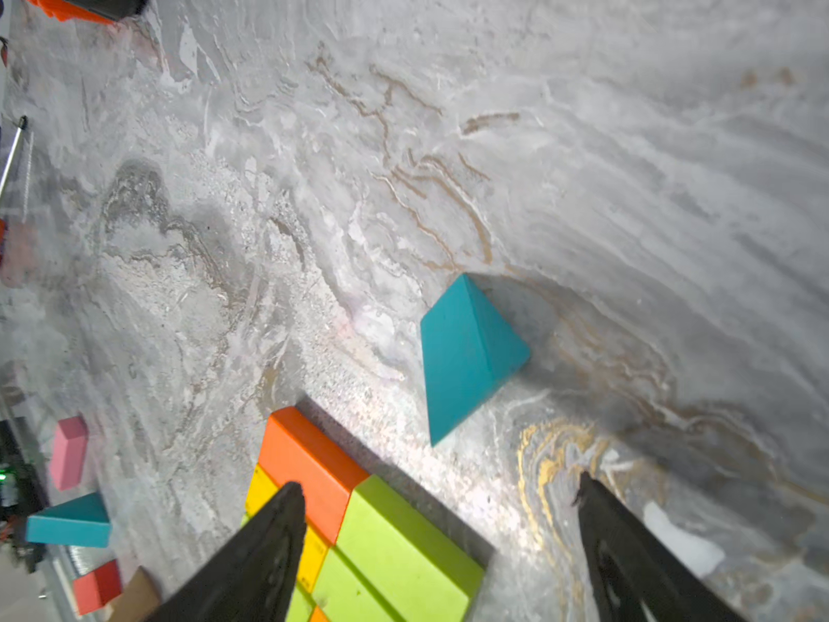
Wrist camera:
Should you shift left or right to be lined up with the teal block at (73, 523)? Left
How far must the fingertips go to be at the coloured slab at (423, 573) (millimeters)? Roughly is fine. ~59 mm
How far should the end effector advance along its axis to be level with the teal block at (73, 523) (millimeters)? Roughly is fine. ~121 mm
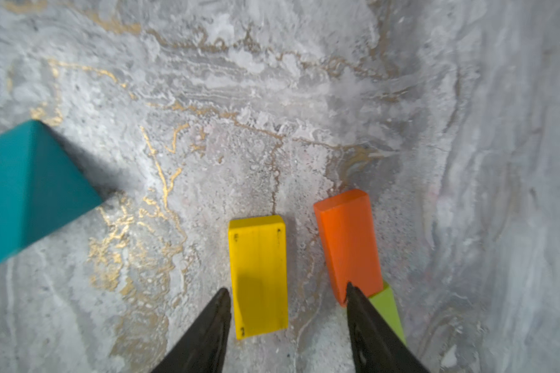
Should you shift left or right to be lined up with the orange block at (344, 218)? Right
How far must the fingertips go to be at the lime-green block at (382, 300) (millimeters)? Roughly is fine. ~70 mm
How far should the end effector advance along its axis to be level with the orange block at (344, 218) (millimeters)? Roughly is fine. ~32 mm
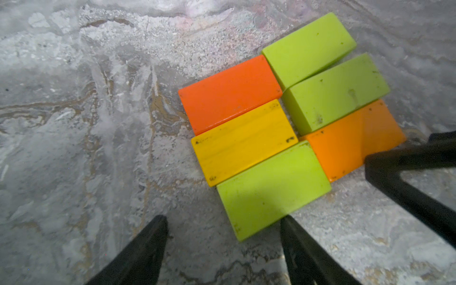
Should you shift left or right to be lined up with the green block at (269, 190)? Right
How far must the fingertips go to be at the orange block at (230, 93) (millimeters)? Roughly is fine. ~74 mm
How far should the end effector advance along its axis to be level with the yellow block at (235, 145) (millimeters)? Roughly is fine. ~16 mm
